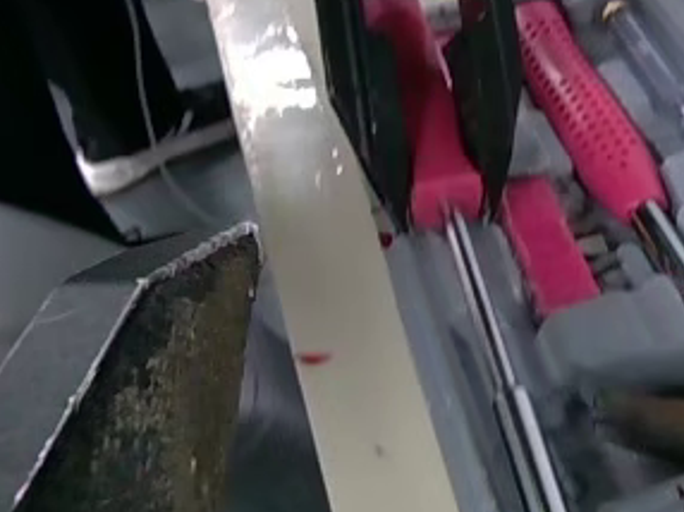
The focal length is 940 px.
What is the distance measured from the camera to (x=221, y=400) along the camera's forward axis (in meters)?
0.091

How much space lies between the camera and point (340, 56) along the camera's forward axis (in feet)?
0.795

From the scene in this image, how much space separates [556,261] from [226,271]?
158 millimetres

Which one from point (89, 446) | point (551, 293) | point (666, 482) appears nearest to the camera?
point (89, 446)

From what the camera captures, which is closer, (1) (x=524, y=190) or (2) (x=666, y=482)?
(2) (x=666, y=482)

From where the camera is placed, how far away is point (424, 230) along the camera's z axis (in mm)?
254

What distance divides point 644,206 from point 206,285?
182 mm

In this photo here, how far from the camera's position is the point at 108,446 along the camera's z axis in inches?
2.75

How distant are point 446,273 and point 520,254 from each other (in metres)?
0.020

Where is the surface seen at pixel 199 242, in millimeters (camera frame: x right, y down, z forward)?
(-13, -1, 90)

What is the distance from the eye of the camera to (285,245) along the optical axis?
0.289 m

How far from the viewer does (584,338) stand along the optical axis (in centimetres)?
22.0

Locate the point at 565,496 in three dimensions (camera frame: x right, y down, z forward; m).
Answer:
(0.048, 0.051, 0.200)

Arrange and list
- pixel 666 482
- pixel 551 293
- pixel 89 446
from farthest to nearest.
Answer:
pixel 551 293 → pixel 666 482 → pixel 89 446

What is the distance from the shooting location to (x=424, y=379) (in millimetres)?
226

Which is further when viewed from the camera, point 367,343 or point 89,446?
point 367,343

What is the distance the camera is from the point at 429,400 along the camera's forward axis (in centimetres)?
22.2

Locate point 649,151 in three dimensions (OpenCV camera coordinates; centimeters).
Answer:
(8.8, -3.0, 26.1)

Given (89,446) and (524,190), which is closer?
(89,446)

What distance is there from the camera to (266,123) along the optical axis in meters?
0.331

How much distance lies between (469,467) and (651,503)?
0.130 ft

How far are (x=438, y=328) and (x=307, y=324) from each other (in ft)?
0.153
